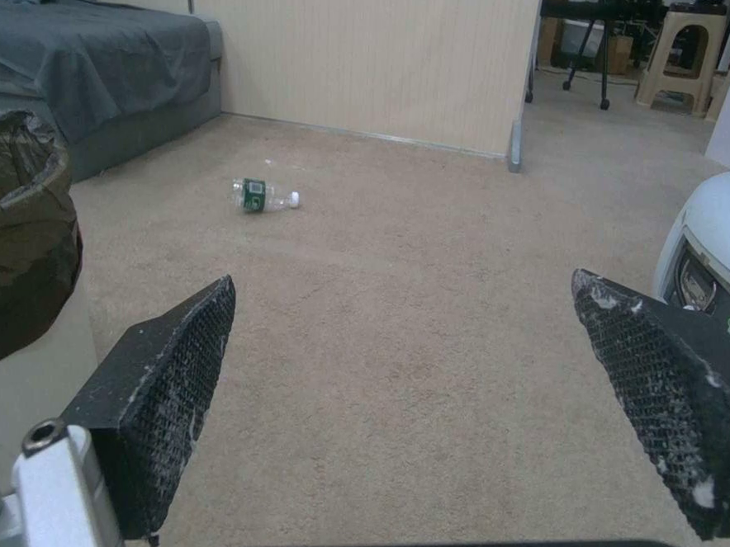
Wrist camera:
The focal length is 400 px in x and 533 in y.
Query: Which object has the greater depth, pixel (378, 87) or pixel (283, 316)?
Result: pixel (378, 87)
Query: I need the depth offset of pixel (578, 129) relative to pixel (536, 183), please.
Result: 56.2 cm
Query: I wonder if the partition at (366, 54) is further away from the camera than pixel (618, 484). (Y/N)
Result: Y
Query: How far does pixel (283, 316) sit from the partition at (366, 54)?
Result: 100.5 cm
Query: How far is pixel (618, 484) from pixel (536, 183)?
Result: 89.9 cm
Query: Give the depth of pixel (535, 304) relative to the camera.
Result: 72.1 cm
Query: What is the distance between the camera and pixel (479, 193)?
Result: 113.9 cm
